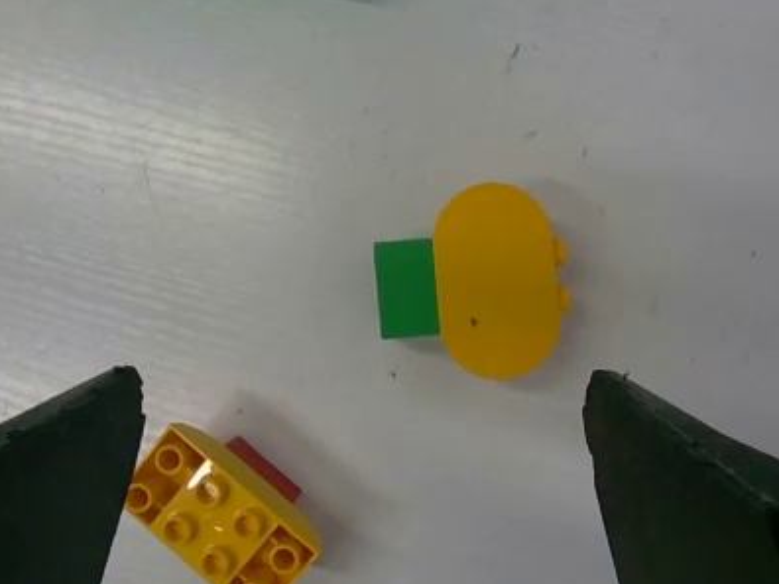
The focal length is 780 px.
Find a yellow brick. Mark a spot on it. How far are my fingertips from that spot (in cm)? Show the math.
Where the fingertips would meet: pixel (360, 387), depth ≈ 14.9 cm
Yellow brick: pixel (203, 502), depth ≈ 24.6 cm
Ahead = object depth − fingertip depth = 24.6 − 14.9 = 9.7 cm
Right of the fingertips ≈ -5.3 cm
Down from the fingertips ≈ 4.9 cm
Distance = √(ahead² + right² + down²) = √(9.7² + (-5.3)² + 4.9²) = 12.1 cm
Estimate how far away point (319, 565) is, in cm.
28.2
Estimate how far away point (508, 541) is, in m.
0.28
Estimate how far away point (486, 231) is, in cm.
24.9
